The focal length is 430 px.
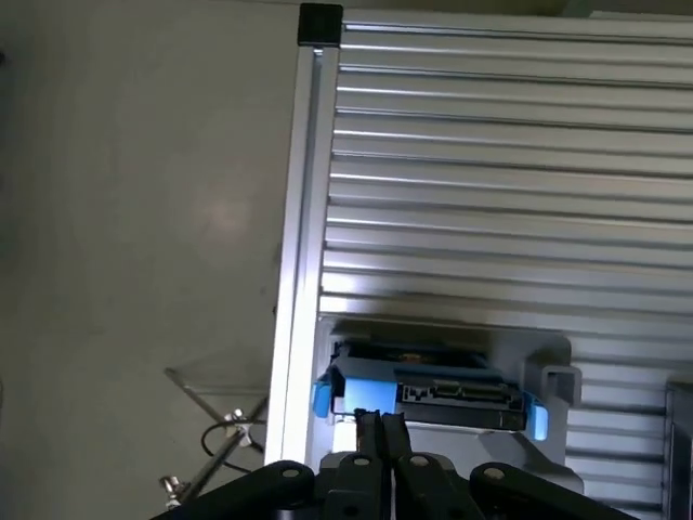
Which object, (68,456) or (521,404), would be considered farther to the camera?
(68,456)

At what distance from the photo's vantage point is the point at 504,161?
37.4 cm

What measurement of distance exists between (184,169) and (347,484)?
131.5 cm

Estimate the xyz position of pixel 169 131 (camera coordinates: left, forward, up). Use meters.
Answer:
(0.533, 1.282, 0.404)

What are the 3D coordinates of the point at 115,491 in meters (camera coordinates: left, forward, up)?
(0.680, 1.244, -0.668)

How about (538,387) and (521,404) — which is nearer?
(521,404)

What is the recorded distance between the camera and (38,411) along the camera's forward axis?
1271 millimetres

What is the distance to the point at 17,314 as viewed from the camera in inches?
50.74

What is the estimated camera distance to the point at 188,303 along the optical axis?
1243 mm

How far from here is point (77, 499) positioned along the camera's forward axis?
49.30 inches

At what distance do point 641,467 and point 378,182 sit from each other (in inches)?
13.02

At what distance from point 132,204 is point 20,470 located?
0.871 m

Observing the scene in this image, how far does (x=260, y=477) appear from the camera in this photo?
9.7cm

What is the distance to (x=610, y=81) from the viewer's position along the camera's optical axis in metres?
0.371

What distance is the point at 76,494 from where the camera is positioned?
1.253m

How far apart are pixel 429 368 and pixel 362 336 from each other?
90 mm

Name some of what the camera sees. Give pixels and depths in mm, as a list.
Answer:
- slatted table (488, 163): 376 mm

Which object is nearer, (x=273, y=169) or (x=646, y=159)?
(x=646, y=159)
